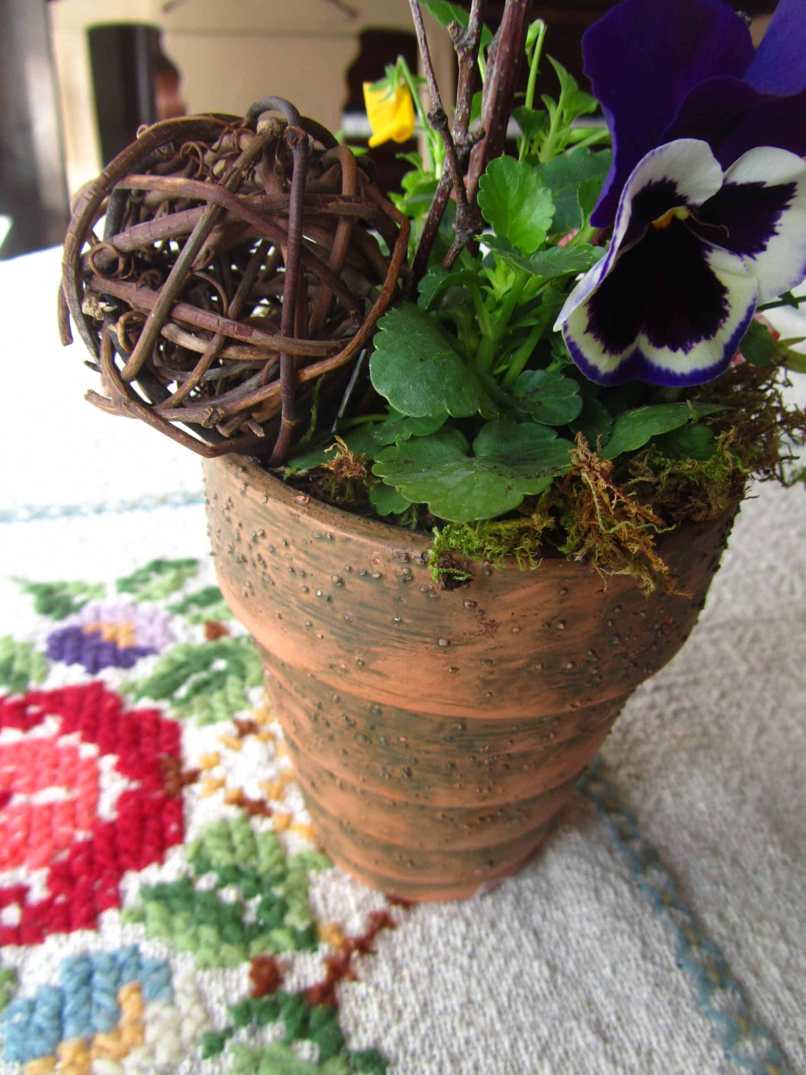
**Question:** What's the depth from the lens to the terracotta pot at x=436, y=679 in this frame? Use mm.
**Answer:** approx. 233 millimetres

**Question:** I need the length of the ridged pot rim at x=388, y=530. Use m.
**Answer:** approx. 0.107 metres

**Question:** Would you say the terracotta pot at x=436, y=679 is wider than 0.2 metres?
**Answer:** no

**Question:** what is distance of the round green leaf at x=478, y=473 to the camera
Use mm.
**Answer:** approx. 213 millimetres

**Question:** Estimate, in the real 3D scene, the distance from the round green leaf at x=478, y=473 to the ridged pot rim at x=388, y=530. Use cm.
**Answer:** approx. 2.3 centimetres

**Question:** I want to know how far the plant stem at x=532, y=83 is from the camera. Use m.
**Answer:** approx. 0.262 metres

